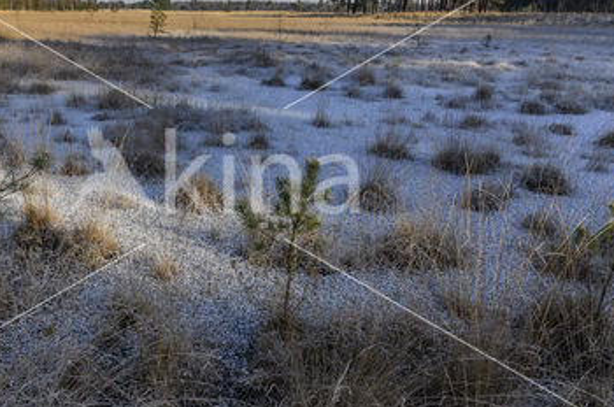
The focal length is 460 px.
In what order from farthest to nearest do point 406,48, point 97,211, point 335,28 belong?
1. point 335,28
2. point 406,48
3. point 97,211

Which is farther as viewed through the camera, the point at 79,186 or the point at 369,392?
the point at 79,186

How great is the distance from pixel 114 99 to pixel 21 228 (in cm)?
464

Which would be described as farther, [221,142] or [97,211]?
[221,142]

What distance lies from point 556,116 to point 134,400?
792 centimetres

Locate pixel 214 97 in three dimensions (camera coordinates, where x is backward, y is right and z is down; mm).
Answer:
(-8064, -1695, -1928)

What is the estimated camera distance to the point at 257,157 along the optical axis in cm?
487

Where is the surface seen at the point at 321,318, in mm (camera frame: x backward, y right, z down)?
(-2184, 44, 513)

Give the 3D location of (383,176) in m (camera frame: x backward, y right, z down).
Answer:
(-4.25, 0.62, -0.25)

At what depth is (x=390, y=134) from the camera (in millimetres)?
5478

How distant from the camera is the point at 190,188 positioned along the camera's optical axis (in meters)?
3.71

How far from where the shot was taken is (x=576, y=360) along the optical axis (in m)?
2.16

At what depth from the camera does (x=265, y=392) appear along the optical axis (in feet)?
5.79

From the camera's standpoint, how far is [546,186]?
14.5ft

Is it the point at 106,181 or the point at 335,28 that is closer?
the point at 106,181

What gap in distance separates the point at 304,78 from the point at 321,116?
3661mm

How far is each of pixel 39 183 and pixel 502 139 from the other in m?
5.36

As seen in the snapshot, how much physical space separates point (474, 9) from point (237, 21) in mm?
17711

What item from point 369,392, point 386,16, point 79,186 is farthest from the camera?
point 386,16

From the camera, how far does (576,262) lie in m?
2.85

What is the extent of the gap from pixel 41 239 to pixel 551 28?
97.3ft

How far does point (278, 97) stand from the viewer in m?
8.45

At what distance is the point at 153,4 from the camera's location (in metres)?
18.2
